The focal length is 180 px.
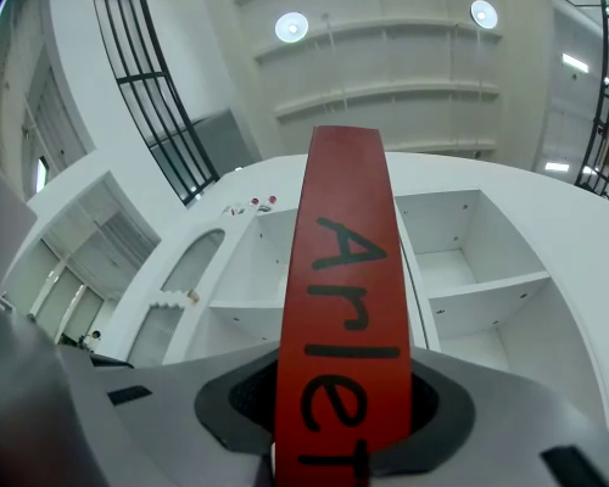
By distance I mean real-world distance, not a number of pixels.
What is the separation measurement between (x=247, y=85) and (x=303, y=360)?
15.003 feet

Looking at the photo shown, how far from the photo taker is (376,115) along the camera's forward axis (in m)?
3.67

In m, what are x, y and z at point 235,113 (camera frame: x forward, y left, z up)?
(3.008, 1.335, 2.378)

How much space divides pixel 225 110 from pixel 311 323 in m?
4.09

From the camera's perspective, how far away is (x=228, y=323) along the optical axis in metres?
0.42

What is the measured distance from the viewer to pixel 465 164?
3.172 feet

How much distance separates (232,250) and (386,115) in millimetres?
4872

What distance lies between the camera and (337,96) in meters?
3.56

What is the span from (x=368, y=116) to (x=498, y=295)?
485.0cm

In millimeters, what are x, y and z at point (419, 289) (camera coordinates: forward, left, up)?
(254, -181, -74)

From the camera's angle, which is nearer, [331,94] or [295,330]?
[295,330]

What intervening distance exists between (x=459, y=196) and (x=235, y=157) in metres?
4.28

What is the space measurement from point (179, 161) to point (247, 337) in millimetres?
2452

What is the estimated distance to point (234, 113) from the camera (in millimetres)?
3015

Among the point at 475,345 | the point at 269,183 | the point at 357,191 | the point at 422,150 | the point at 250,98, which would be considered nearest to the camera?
the point at 357,191

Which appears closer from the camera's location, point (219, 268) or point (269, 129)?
point (219, 268)

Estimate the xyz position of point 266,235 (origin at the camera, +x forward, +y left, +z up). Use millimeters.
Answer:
(640, 132, 27)

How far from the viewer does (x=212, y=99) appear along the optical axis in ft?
8.40

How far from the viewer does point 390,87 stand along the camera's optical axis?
315.3cm

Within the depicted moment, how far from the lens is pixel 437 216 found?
1.508 feet

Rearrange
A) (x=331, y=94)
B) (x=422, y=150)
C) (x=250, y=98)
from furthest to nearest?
(x=422, y=150) > (x=331, y=94) > (x=250, y=98)

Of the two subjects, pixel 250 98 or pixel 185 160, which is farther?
pixel 250 98

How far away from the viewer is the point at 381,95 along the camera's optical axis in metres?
3.35
